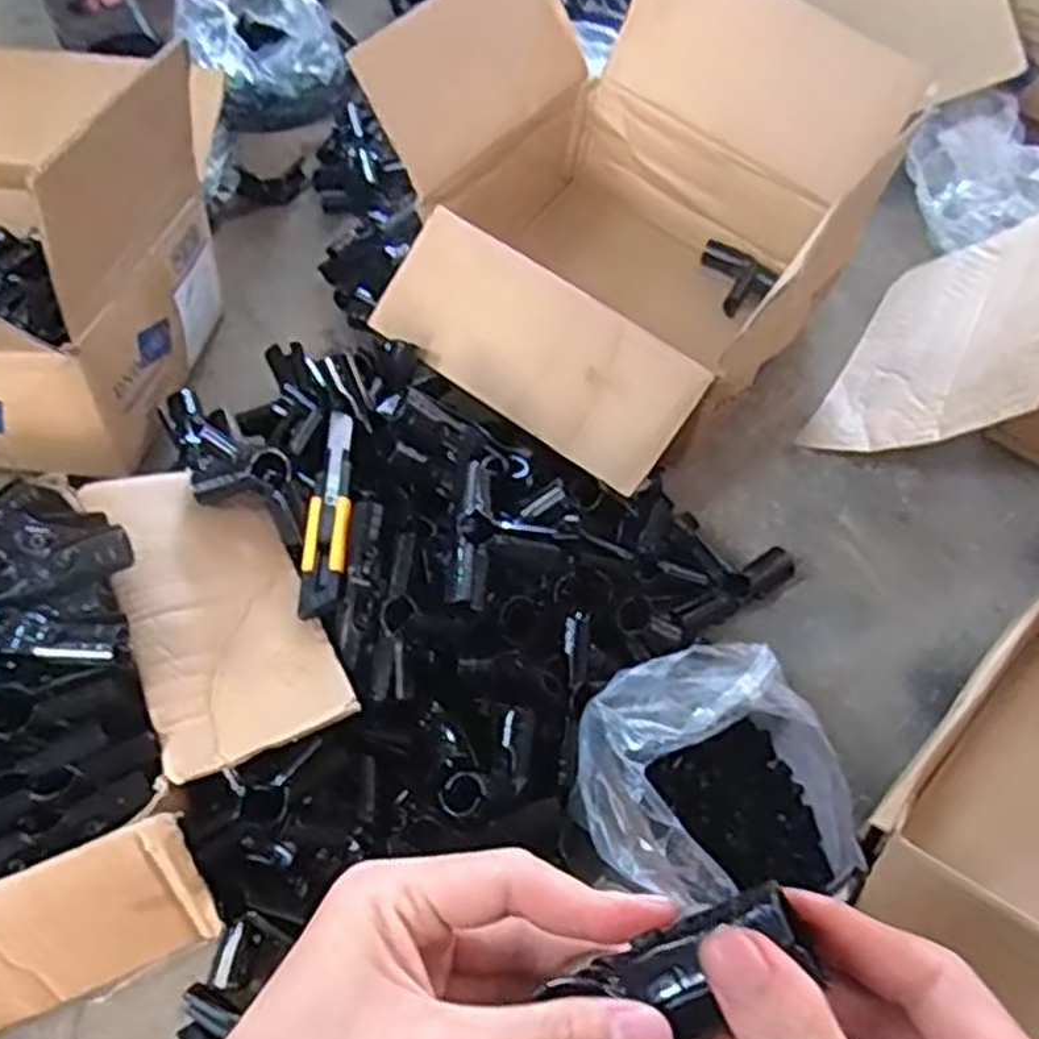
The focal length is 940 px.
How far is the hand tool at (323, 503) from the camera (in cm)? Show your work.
Edges: (339, 411), (317, 619)
Real size across the view ≈ 16.6 cm
Apparent size = √((339 - 317)² + (619 - 411)²) = 209 px
Depth = focal length · real size / apparent size = 940 · 16.6 / 209 = 74.7 cm
